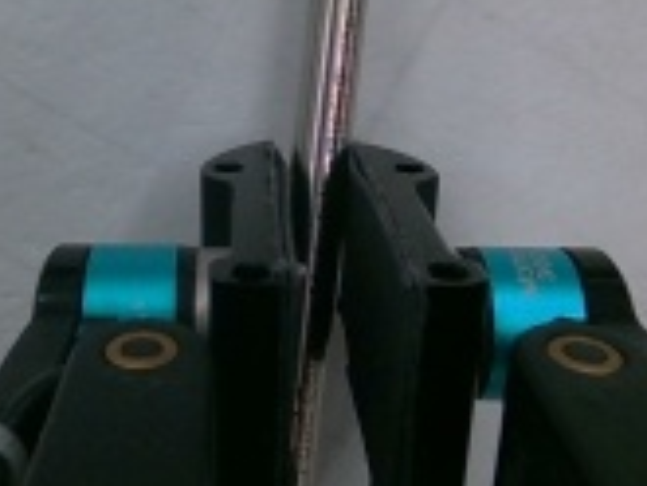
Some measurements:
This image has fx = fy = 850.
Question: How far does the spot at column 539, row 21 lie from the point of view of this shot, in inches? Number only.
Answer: 4.6

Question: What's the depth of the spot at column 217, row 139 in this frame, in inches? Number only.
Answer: 4.4

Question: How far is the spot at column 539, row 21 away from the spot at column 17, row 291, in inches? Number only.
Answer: 3.1

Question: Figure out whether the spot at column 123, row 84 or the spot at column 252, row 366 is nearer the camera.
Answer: spot at column 252, row 366

